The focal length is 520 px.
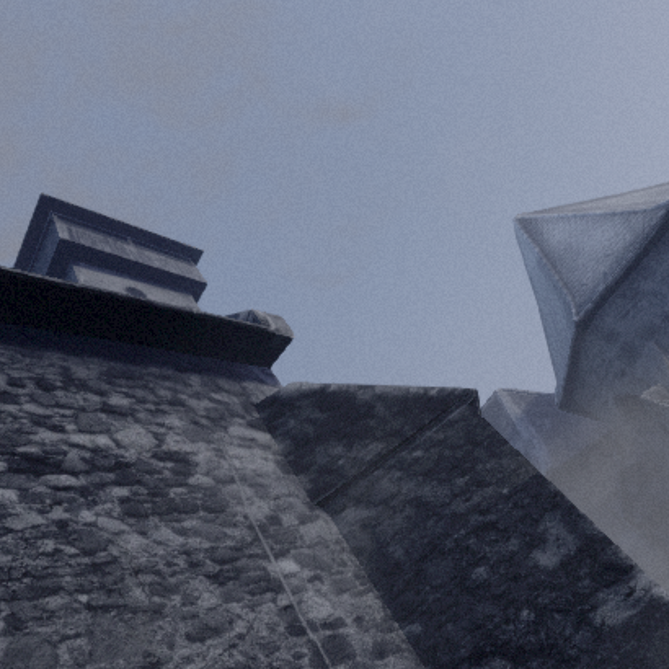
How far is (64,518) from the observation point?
2.99 metres

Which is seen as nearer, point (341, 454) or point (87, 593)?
point (87, 593)

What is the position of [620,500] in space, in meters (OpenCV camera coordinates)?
(5.88, 3.48, 11.69)

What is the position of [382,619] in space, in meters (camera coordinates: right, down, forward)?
(0.32, 2.06, 3.82)

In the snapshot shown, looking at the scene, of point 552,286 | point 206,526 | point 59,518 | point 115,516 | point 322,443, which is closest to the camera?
point 59,518

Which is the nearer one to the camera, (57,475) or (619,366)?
(57,475)

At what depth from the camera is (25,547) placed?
269cm

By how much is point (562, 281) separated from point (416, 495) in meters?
9.88

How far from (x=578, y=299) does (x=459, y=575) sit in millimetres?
9405

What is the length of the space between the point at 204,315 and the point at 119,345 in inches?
35.2

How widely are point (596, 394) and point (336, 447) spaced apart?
9398 mm

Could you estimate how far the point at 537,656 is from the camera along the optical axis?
353cm

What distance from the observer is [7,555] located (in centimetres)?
260

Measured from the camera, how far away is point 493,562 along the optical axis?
12.8 ft

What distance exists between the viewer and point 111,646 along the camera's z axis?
2534 millimetres

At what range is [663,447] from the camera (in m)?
11.5

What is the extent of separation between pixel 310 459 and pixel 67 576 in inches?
95.1

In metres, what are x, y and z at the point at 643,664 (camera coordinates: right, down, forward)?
(1.84, 2.00, 3.39)

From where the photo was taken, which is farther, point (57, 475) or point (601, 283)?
point (601, 283)

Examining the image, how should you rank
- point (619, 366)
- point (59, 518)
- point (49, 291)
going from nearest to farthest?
point (59, 518), point (49, 291), point (619, 366)

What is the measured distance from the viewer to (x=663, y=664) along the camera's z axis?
3.37m

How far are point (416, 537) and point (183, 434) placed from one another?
2.06m

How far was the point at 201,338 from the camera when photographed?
5447mm
